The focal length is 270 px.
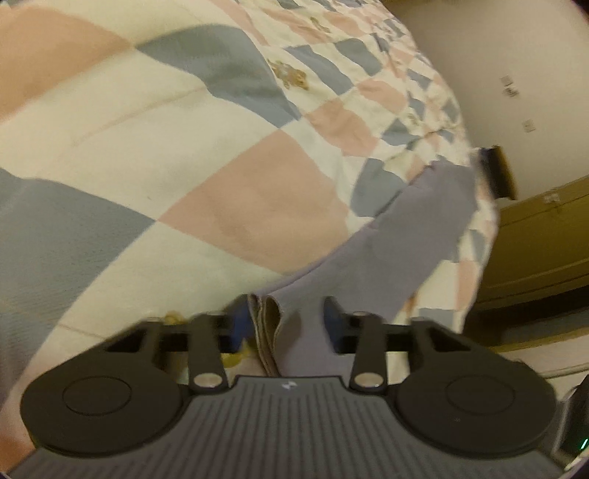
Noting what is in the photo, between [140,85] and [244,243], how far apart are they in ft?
0.394

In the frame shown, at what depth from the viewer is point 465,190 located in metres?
0.685

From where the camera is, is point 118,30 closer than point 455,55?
Yes

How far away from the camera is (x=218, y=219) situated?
0.146 meters

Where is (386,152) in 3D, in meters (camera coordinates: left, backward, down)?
(-0.179, -0.467, -0.149)

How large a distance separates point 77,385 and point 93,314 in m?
0.048

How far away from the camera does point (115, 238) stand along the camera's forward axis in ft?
0.335

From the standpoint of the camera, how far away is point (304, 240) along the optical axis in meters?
0.198

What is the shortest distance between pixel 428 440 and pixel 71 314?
12.1 cm

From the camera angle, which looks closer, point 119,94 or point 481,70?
point 119,94

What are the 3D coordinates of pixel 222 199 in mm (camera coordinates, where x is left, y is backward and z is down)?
(38, -152, -20)

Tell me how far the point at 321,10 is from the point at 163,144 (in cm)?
69.9

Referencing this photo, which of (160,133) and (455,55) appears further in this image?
(455,55)

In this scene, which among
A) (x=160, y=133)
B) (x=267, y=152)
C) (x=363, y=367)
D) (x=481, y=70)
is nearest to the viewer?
(x=363, y=367)

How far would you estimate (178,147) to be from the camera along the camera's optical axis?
142 mm

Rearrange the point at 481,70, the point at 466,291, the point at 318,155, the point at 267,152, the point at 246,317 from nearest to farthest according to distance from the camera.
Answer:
the point at 246,317 < the point at 267,152 < the point at 318,155 < the point at 466,291 < the point at 481,70

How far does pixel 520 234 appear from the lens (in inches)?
59.18

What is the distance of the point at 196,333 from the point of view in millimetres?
84

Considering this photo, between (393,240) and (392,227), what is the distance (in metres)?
0.018

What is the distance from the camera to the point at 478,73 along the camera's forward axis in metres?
1.526

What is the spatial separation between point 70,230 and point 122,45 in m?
0.132

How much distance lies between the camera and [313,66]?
1.303ft

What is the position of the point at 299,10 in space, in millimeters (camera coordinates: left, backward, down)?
(-22, -469, -507)
